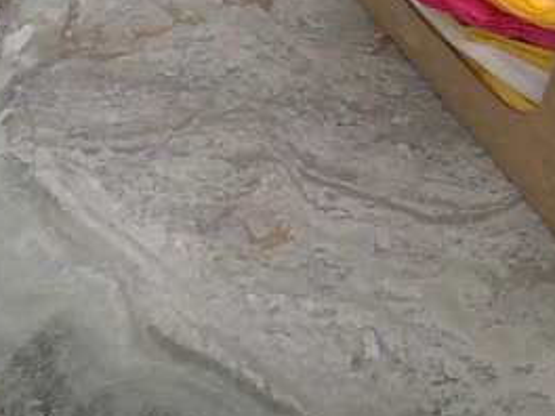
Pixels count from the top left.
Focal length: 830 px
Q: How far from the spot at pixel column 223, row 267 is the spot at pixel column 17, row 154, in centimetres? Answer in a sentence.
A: A string stretched from the spot at pixel column 17, row 154 to the spot at pixel column 223, row 267 would measure 5.6 centimeters.
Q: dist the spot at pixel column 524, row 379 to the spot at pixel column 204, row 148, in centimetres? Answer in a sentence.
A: A straight line from the spot at pixel column 524, row 379 to the spot at pixel column 204, row 148 would be 8.2 centimeters long.
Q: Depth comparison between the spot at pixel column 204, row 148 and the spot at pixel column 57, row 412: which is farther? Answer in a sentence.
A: Depth comparison of the spot at pixel column 204, row 148 and the spot at pixel column 57, row 412: the farther is the spot at pixel column 204, row 148.
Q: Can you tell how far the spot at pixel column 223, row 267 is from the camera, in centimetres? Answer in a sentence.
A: The spot at pixel column 223, row 267 sits 17.3 centimeters from the camera.
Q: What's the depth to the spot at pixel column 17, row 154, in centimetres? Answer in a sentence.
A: The distance from the camera to the spot at pixel column 17, row 154 is 18.7 centimeters.
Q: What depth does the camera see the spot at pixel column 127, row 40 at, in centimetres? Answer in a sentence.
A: The distance from the camera to the spot at pixel column 127, row 40 is 20.6 centimeters.
